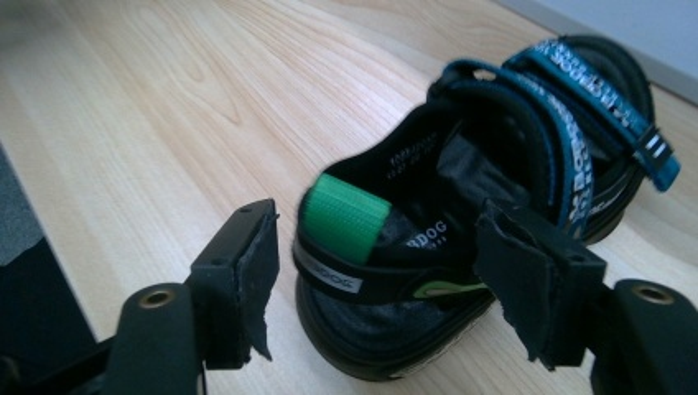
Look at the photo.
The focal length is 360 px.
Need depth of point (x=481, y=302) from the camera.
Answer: About 12.2 cm
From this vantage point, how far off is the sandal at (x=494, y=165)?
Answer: About 12.0 cm
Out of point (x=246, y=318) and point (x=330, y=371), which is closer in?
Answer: Point (x=246, y=318)
